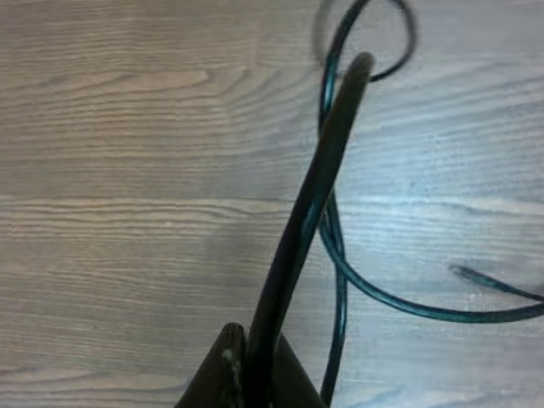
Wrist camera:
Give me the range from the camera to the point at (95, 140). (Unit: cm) Estimated at 40.3 centimetres.
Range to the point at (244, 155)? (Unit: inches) Roughly 15.2 inches.
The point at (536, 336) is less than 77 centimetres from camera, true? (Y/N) Y.
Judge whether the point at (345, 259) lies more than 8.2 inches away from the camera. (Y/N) Y.
